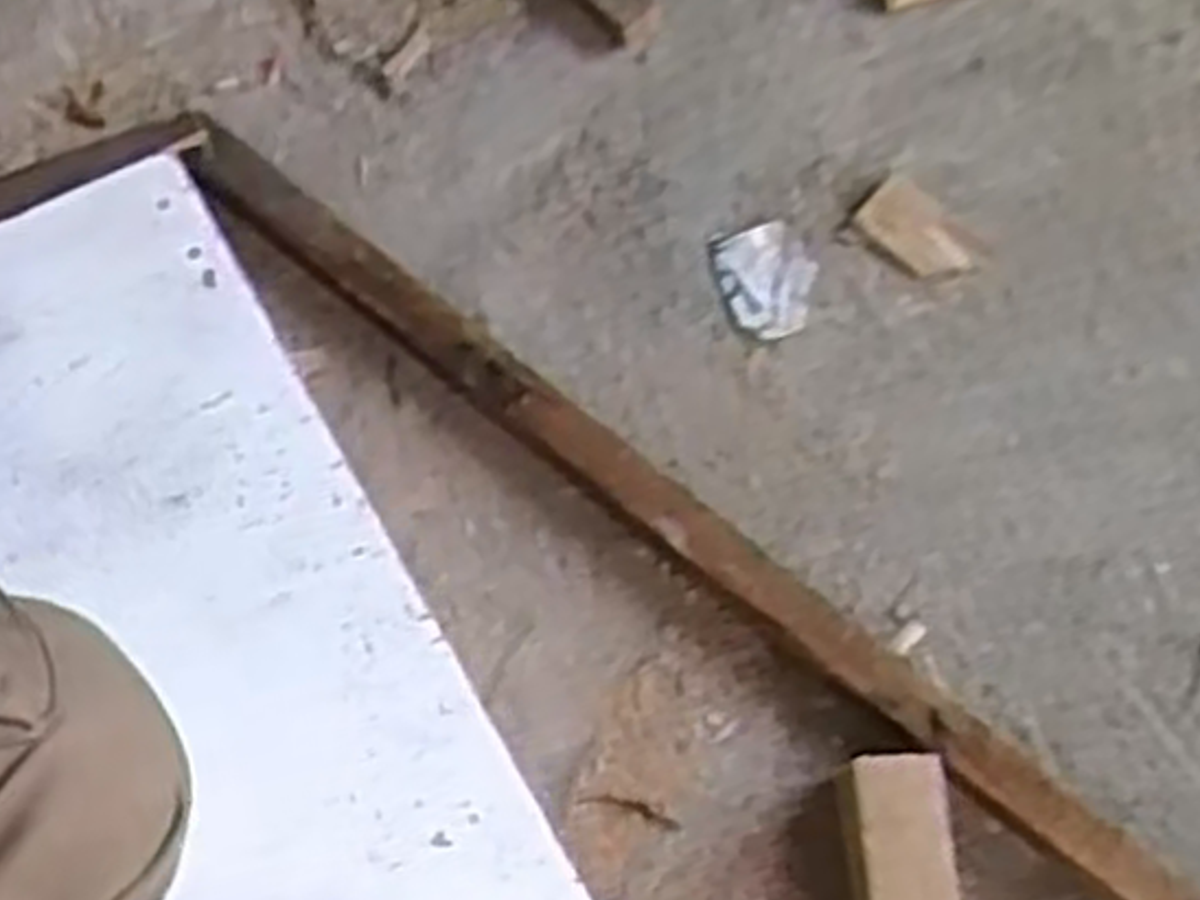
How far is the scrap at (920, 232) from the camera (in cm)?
94.0
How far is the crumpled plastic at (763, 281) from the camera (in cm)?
93.4
